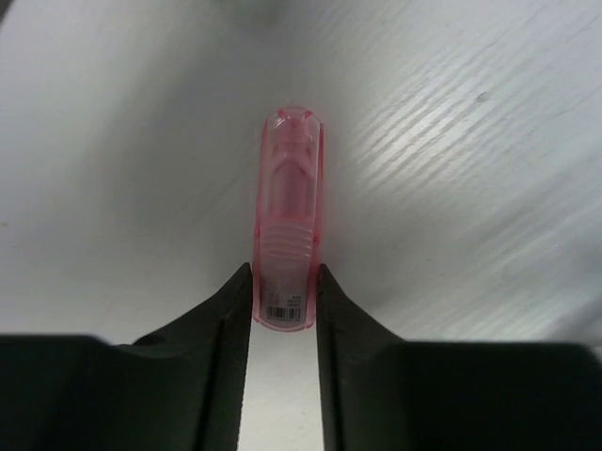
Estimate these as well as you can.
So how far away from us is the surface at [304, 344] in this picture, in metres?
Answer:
0.163 metres.
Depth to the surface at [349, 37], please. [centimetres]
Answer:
11.7 centimetres.
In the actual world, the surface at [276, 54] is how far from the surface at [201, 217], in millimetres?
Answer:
66 millimetres.
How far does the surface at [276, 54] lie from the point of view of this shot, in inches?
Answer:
4.7 inches.
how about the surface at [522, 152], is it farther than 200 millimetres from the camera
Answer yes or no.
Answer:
No.
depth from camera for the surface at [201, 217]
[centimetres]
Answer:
14.5 centimetres.
